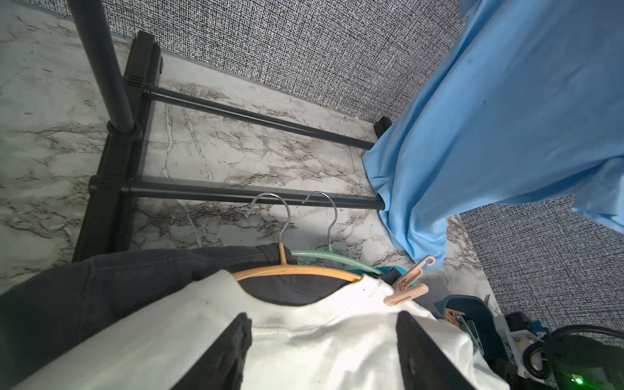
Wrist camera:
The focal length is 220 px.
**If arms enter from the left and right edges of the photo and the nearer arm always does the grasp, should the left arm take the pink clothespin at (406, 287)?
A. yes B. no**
B. no

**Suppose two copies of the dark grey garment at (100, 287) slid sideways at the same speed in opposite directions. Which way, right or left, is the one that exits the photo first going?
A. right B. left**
B. left

